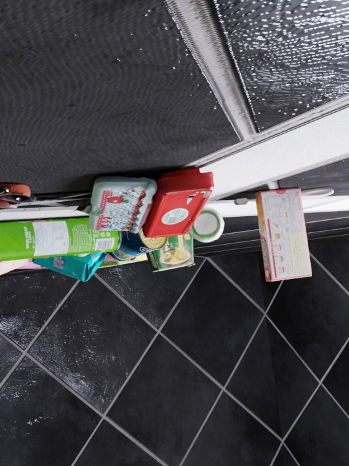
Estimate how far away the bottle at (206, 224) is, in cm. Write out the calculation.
Edges: (217, 211), (199, 241)
Physical size ≈ 7.3 cm
Apparent size = √((217 - 199)² + (241 - 211)²) = 35 px
Focal length ≈ 590 px
Distance from the camera = focal length × physical size / apparent size = 590 × 7.3 / 35 = 123.1 cm
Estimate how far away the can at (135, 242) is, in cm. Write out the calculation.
Edges: (111, 253), (166, 242)
Physical size ≈ 10.8 cm
Apparent size = √((166 - 111)² + (253 - 242)²) = 56 px
Distance from the camera = focal length × physical size / apparent size = 590 × 10.8 / 56 = 113.8 cm
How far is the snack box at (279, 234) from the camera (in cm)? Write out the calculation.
Edges: (277, 189), (289, 279)
Physical size ≈ 15.8 cm
Apparent size = √((289 - 277)² + (279 - 189)²) = 91 px
Distance from the camera = focal length × physical size / apparent size = 590 × 15.8 / 91 = 102.4 cm
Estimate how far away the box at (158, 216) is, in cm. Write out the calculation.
Edges: (90, 210), (209, 197)
Physical size ≈ 16.6 cm
Apparent size = √((209 - 90)² + (210 - 197)²) = 120 px
Distance from the camera = focal length × physical size / apparent size = 590 × 16.6 / 120 = 81.6 cm
